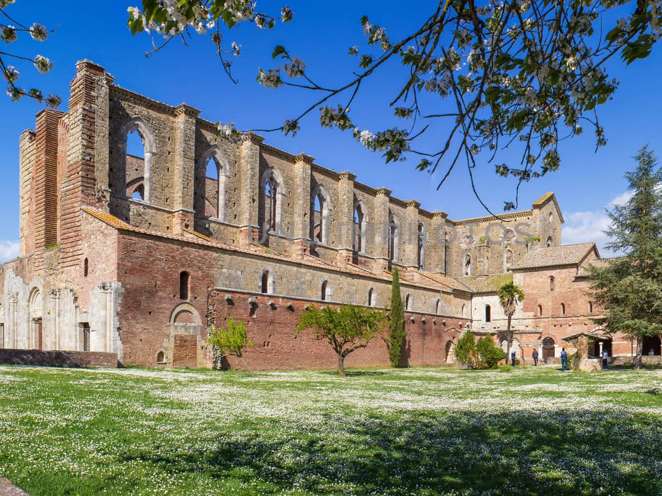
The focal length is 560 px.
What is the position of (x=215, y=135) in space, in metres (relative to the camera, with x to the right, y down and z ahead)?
(-7.02, -6.93, 34.73)

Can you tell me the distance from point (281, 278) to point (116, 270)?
10.1 metres

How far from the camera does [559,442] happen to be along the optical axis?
8.53 metres

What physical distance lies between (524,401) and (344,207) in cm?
2961

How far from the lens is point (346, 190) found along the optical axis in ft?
142

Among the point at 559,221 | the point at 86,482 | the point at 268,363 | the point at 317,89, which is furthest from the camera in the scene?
the point at 559,221

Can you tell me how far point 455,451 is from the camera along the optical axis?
793 cm

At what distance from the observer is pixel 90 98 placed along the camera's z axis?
28.2m

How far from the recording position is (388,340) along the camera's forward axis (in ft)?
129

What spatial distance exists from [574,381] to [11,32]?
22921mm

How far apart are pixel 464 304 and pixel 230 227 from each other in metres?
25.0

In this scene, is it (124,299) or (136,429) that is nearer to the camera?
(136,429)

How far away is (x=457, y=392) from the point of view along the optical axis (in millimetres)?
17924

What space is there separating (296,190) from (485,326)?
2303 cm

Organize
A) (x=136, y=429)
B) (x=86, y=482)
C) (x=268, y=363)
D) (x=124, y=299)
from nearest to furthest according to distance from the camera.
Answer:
(x=86, y=482) < (x=136, y=429) < (x=124, y=299) < (x=268, y=363)

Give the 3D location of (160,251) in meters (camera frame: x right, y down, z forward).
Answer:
(-7.92, 0.15, 27.02)

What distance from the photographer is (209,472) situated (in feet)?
21.9

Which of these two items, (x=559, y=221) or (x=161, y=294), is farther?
(x=559, y=221)

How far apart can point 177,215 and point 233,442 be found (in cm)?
2502

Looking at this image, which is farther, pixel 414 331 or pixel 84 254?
pixel 414 331

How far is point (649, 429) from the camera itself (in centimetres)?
943

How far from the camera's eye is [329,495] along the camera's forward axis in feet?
19.2

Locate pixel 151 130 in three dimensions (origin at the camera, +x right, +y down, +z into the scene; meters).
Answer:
(-9.83, -6.54, 31.72)
